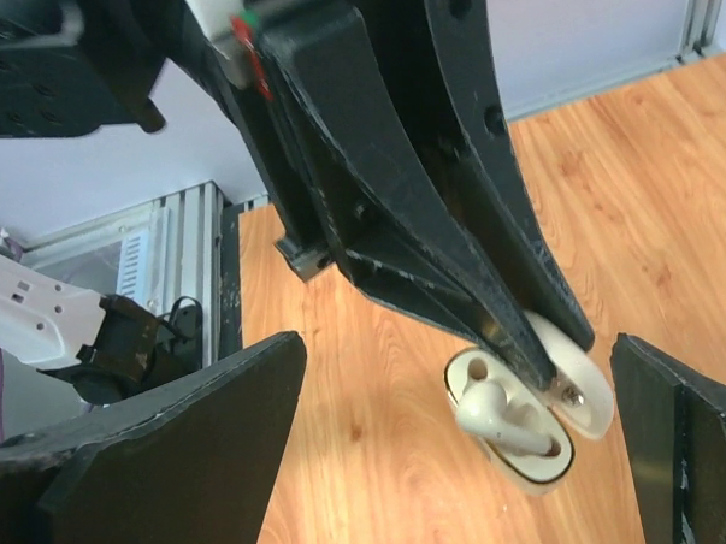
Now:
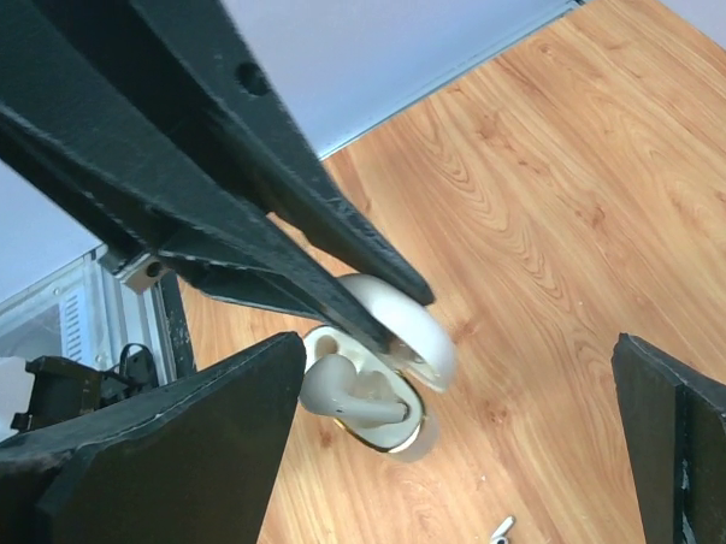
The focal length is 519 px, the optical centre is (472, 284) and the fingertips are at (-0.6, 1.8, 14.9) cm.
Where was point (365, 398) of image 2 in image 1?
[518, 427]
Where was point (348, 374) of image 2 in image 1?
[502, 402]
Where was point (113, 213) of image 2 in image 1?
[330, 212]
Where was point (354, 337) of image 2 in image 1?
[511, 368]
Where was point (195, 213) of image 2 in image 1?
[428, 235]
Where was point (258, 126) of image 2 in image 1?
[489, 164]
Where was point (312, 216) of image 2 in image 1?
[511, 253]
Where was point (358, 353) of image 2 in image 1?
[512, 383]
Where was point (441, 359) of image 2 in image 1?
[601, 408]
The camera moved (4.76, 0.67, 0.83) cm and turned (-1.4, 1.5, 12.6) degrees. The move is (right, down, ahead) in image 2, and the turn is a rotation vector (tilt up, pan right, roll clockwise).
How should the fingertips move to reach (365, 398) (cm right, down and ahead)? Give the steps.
Match in image 1: (518, 427)
Lens distortion: small
Without the rotation = (518, 427) rotated by (1.4, -1.5, -12.6) degrees = (533, 401)
Shift in x = 533 - 365 = 168 px
Pixels from centre = 533 - 472 = 61 px
Depth = (focal length × move right - pixels from centre × move ahead) / shift = (519 × 4.76 - 61 × 0.83) / 168 = (2470.44 - 50.63) / 168 = 2419.81 / 168 = 14.4 cm
Right of the camera = (x - centre x) × depth / focal length = (365 - 472) × 14.4 / 519 = -3.0 cm
Down from the camera = (y - centre y) × depth / focal length = (398 - 284) × 14.4 / 519 = 3.2 cm
Offset = (right, down, depth) - fingertips = (-3.0, 3.2, 14.4) - (-0.6, 1.8, 14.9) = (-2.4, 1.4, -0.5) cm
Between the fingers? maybe
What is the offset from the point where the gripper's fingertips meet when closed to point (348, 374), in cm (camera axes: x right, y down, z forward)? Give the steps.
Match in image 1: (502, 402)
Lens distortion: small
Without the rotation = (502, 402) rotated by (1.4, -1.5, -12.6) degrees = (512, 381)
Shift in x = 512 - 348 = 164 px
Pixels from centre = 512 - 472 = 40 px
Depth = (focal length × move right - pixels from centre × move ahead) / shift = (519 × 4.76 - 40 × 0.83) / 164 = (2470.44 - 33.2) / 164 = 2437.24 / 164 = 14.9 cm
Right of the camera = (x - centre x) × depth / focal length = (348 - 472) × 14.9 / 519 = -3.6 cm
Down from the camera = (y - centre y) × depth / focal length = (374 - 284) × 14.9 / 519 = 2.6 cm
Offset = (right, down, depth) - fingertips = (-3.6, 2.6, 14.9) - (-0.6, 1.8, 14.9) = (-3.0, 0.8, 0.0) cm
Between the fingers? maybe
